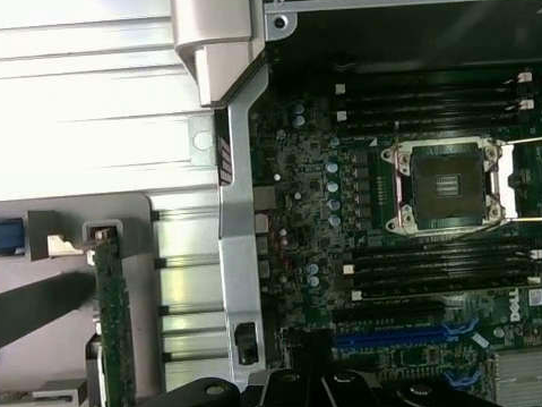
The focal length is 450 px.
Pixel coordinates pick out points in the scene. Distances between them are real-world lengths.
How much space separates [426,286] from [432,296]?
1.1 cm

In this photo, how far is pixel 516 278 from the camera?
345 millimetres

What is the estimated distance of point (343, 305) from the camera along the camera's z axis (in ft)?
1.15

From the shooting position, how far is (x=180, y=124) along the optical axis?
37.0 cm

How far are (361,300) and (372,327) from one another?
0.076 feet

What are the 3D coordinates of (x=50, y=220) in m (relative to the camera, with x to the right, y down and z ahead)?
(-0.176, 0.014, 0.357)

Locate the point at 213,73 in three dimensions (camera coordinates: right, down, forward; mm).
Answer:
(-26, -59, 205)

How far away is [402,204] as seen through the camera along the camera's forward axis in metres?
0.35

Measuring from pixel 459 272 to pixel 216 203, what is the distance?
0.20m

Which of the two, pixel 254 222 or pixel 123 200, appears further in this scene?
pixel 123 200

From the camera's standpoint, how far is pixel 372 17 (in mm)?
223

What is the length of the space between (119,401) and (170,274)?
104 mm

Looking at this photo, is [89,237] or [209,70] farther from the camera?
[89,237]

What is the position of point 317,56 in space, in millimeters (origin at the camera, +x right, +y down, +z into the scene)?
(31, -99, 302)

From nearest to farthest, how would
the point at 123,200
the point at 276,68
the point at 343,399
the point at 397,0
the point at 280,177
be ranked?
1. the point at 343,399
2. the point at 397,0
3. the point at 276,68
4. the point at 280,177
5. the point at 123,200

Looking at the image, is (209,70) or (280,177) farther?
(280,177)

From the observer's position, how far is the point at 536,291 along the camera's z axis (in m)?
0.35

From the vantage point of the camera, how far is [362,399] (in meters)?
0.10

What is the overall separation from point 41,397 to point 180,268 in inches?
5.72

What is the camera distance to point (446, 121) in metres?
0.35

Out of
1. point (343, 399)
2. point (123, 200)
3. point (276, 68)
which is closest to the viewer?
point (343, 399)

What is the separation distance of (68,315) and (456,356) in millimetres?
319

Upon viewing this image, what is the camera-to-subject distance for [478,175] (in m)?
0.35
